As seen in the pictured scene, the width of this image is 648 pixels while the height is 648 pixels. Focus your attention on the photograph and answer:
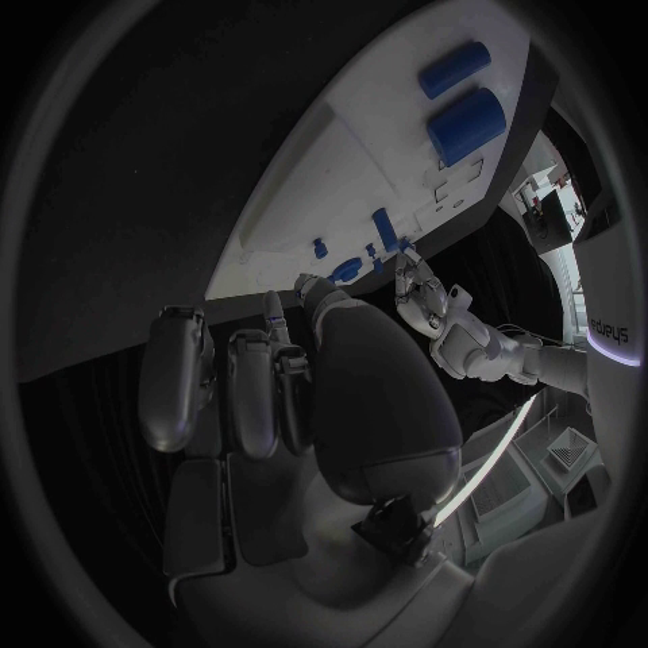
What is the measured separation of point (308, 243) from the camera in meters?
0.178

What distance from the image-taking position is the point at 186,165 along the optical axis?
0.240 ft

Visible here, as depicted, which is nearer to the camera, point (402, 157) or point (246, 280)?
point (402, 157)

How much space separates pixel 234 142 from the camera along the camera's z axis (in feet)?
0.257

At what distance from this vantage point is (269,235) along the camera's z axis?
138 mm

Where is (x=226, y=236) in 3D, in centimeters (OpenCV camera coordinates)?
(-8.4, -6.2, 14.3)

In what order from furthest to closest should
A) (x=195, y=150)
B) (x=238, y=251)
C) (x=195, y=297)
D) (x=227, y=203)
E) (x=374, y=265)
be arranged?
1. (x=374, y=265)
2. (x=195, y=297)
3. (x=238, y=251)
4. (x=227, y=203)
5. (x=195, y=150)

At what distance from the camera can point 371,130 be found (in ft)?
0.318

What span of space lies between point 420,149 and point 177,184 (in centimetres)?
19.5

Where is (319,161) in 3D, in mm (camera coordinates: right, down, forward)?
(0, -80, 95)

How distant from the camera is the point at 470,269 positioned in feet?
3.331

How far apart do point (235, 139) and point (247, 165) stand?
0.019 meters

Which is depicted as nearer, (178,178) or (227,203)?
(178,178)

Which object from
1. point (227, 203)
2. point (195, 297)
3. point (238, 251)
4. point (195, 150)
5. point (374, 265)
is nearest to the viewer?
point (195, 150)

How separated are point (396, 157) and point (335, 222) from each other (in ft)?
0.248

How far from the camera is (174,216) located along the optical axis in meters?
0.096

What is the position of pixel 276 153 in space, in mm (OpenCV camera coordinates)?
(-29, -91, 98)

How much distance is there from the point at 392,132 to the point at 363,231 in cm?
10.5

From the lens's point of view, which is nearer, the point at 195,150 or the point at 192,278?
the point at 195,150

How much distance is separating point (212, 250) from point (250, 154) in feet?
0.284

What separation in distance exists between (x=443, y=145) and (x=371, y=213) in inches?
3.61

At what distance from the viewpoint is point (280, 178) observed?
0.100m

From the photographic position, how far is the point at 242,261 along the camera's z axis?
17.7cm
